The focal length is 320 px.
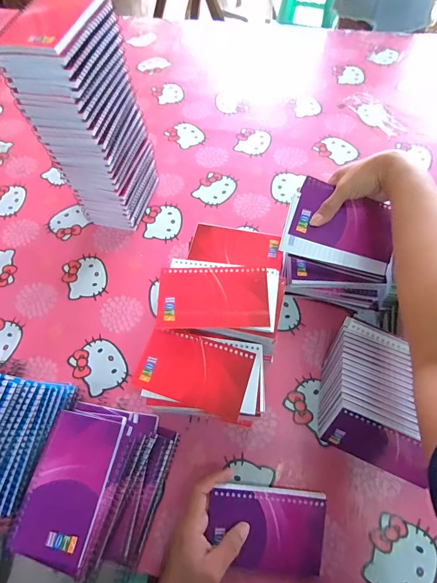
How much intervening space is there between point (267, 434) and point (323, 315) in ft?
0.640

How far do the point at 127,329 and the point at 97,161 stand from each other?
0.813 feet

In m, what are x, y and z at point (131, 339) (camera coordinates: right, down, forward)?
(-0.133, 0.073, 0.489)

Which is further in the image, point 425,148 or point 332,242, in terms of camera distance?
point 425,148

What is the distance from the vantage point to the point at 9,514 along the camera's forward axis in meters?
0.323

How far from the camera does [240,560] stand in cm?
34.7

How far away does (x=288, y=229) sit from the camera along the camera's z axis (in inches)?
16.41

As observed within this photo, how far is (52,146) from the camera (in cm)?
44.6

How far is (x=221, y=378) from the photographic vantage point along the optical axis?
1.224 ft

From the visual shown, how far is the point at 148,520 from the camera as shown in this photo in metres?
0.371

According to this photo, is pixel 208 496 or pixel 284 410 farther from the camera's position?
pixel 284 410

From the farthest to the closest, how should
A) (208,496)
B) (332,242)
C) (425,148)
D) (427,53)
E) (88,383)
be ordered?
(427,53)
(425,148)
(88,383)
(332,242)
(208,496)

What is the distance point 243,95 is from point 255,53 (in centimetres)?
19.8

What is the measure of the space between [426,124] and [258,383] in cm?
68.4

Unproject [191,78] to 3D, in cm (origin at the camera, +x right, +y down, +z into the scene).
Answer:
(-6.6, -52.6, 80.2)

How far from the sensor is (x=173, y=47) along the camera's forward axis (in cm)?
87.7

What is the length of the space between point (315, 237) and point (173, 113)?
52.7cm

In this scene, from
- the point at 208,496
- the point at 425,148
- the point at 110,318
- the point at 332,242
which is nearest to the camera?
the point at 208,496

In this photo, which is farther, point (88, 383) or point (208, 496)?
point (88, 383)

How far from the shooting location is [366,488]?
388mm

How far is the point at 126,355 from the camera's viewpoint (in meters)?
0.475

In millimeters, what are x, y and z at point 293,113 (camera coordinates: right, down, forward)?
(165, -394, 717)

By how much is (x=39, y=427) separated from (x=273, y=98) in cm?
79.0
